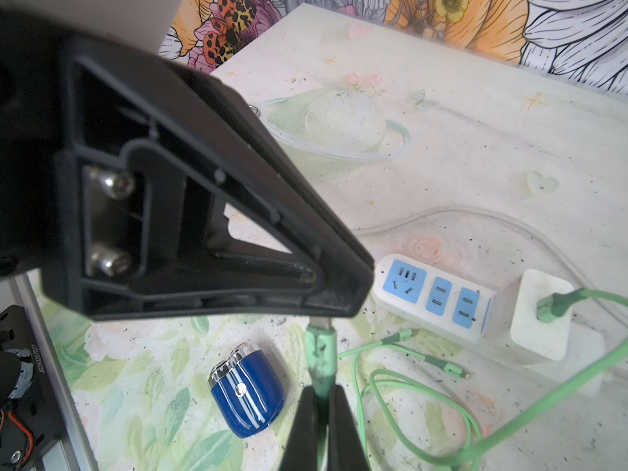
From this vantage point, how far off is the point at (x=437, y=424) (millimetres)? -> 221 millimetres
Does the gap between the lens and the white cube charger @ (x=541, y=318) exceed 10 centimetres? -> yes
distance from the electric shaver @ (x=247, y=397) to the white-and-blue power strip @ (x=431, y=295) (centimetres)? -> 18.9 centimetres
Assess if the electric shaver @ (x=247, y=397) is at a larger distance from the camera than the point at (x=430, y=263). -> no
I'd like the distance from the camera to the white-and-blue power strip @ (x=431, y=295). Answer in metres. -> 0.244 metres
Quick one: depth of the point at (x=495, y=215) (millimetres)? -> 295 millimetres
